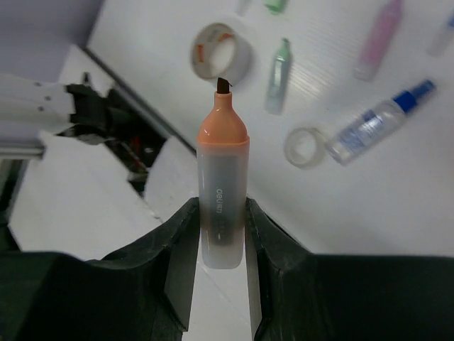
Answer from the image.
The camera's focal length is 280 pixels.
Question: Can the hand, opened 40 millimetres, get around the orange marker at pixel [223, 138]? Yes or no?
Answer: Yes

Question: Identify whichever of the pink marker at pixel [386, 23] and the orange marker at pixel [223, 138] lies farther from the camera. Answer in a sentence.
Answer: I'd go with the pink marker.

Question: Give the 3D distance separating the cap at pixel [407, 99] and the orange marker at pixel [223, 138]. Measure in millimeters. A rough figure will do. Answer in a sentence.
Answer: It comes to 275 millimetres.

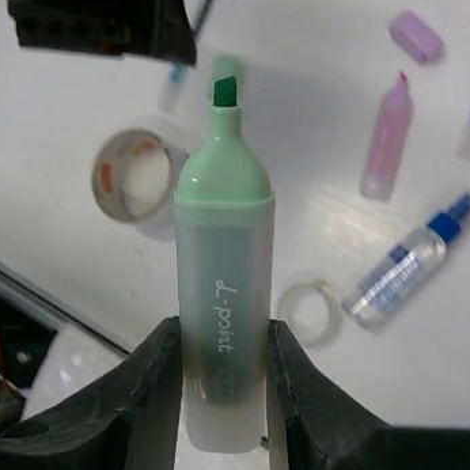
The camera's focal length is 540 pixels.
Question: Can the hand, opened 45 millimetres, get around the green marker? Yes or no?
Answer: Yes

Question: Identify whichever of the cap at pixel [446, 223] and the green marker lies farther from the camera. Answer in a sentence.
Answer: I'd go with the cap.

Question: Give the 3D distance separating the green marker at pixel [226, 199] and the cap at pixel [446, 223]. Measure in millimeters. A rough figure will do. Answer in a sentence.
Answer: It comes to 318 millimetres.

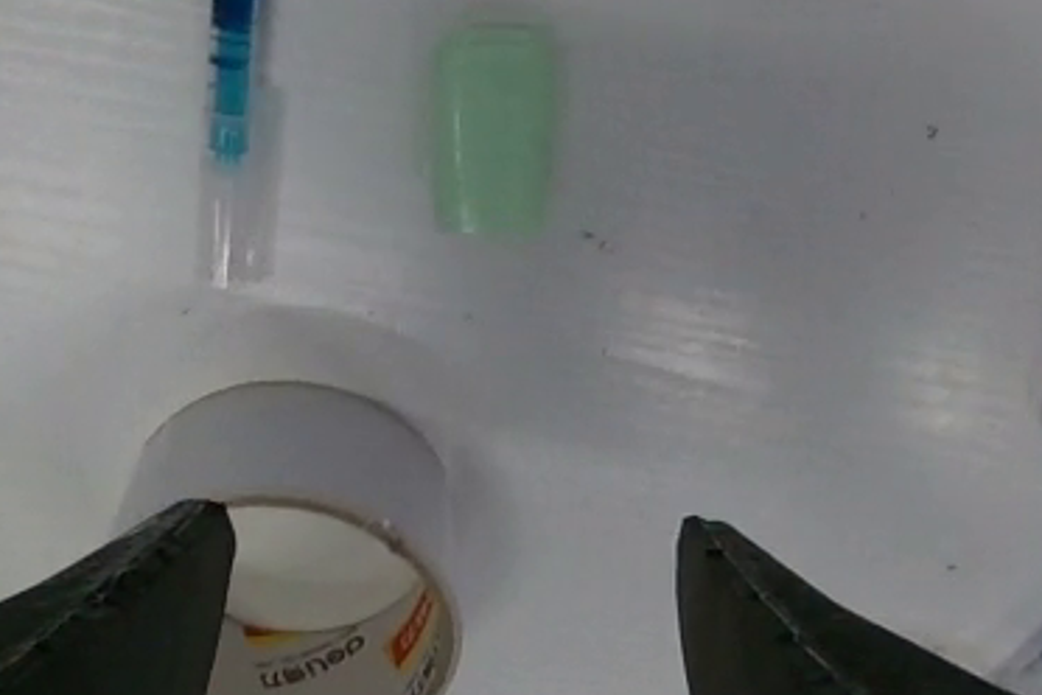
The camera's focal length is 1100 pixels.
Question: Can the hand, opened 10 millimetres, get around the small green eraser? Yes or no?
Answer: No

